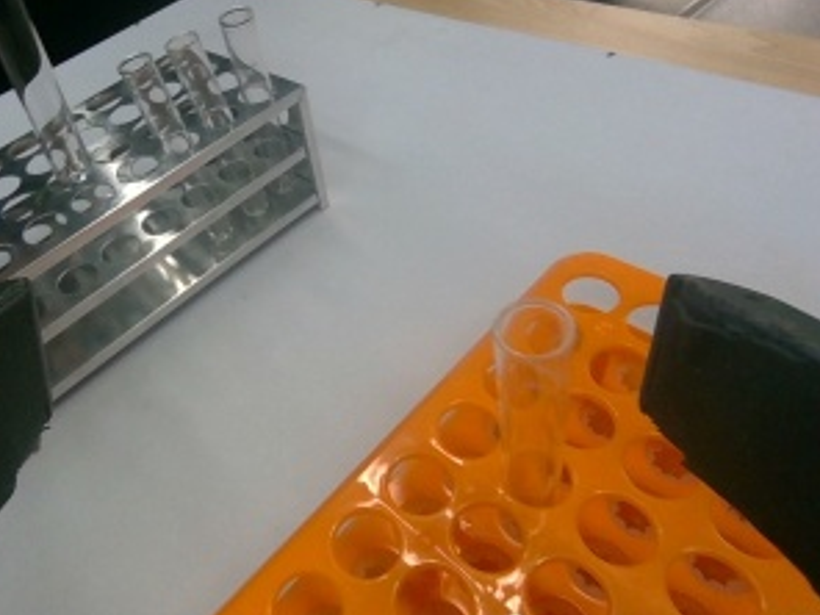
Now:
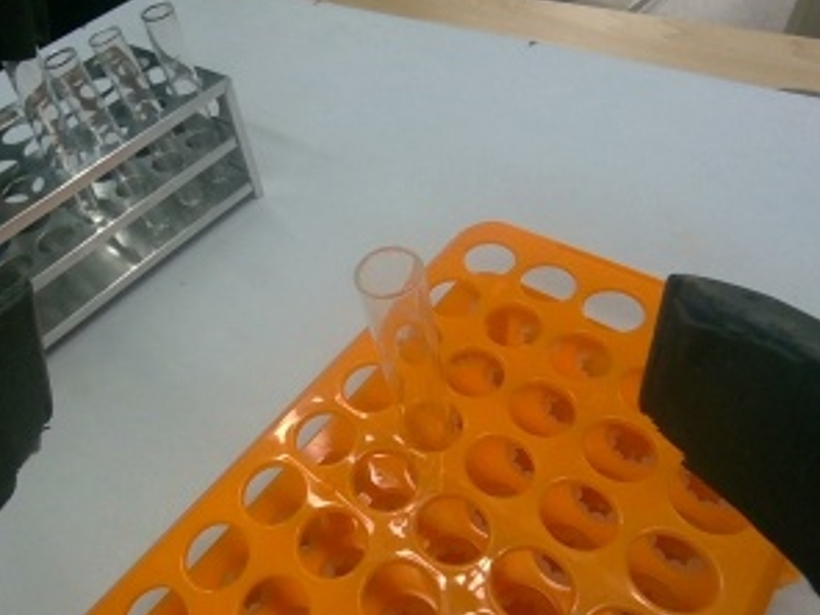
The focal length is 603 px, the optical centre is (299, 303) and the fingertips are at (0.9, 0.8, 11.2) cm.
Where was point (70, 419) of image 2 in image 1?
[127, 437]
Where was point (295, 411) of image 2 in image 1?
[386, 451]
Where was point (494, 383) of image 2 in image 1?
[598, 432]
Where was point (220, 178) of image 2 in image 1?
[285, 189]
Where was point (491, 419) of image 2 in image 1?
[604, 476]
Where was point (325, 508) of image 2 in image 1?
[423, 565]
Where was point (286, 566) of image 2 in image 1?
out of view
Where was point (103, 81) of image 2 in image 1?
[174, 85]
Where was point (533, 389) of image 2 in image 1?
[646, 442]
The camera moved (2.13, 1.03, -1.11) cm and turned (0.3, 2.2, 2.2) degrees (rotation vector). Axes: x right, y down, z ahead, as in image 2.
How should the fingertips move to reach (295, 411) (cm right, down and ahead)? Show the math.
In image 1: (386, 451)
Lens distortion: small
Corrected for the turn = (386, 451) rotated by (-0.3, -2.2, -2.2) degrees = (368, 451)
Parallax in x = 368 − 295 = 73 px
Pixels from centre = 368 − 299 = 69 px
Depth = (focal length × move right − pixels from centre × move ahead) ÷ parallax = (603 × 2.13 − 69 × (-1.11)) ÷ 73 = (1284.39 − (-76.59)) ÷ 73 = 1360.98 ÷ 73 = 18.6 cm
Right of the camera = (x − centre x) × depth ÷ focal length = (295 − 299) × 18.6 ÷ 603 = -0.1 cm
Down from the camera = (y − centre y) × depth ÷ focal length = (411 − 303) × 18.6 ÷ 603 = 3.3 cm
Offset = (right, down, depth) − fingertips = (-0.1, 3.3, 18.6) − (0.9, 0.8, 11.2) = (-1.0, 2.5, 7.4) cm
Between the fingers? no
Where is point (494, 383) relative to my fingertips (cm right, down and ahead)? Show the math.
In image 1: (598, 432)
Lens distortion: small
Corrected for the turn = (598, 432) rotated by (-0.3, -2.2, -2.2) degrees = (575, 422)
Parallax in x = 575 − 494 = 81 px
Pixels from centre = 575 − 299 = 276 px
Depth = (focal length × move right − pixels from centre × move ahead) ÷ parallax = (603 × 2.13 − 276 × (-1.11)) ÷ 81 = (1284.39 − (-306.36)) ÷ 81 = 1590.75 ÷ 81 = 19.6 cm
Right of the camera = (x − centre x) × depth ÷ focal length = (494 − 299) × 19.6 ÷ 603 = 6.3 cm
Down from the camera = (y − centre y) × depth ÷ focal length = (383 − 303) × 19.6 ÷ 603 = 2.6 cm
Offset = (right, down, depth) − fingertips = (6.3, 2.6, 19.6) − (0.9, 0.8, 11.2) = (5.4, 1.8, 8.4) cm
Between the fingers? no
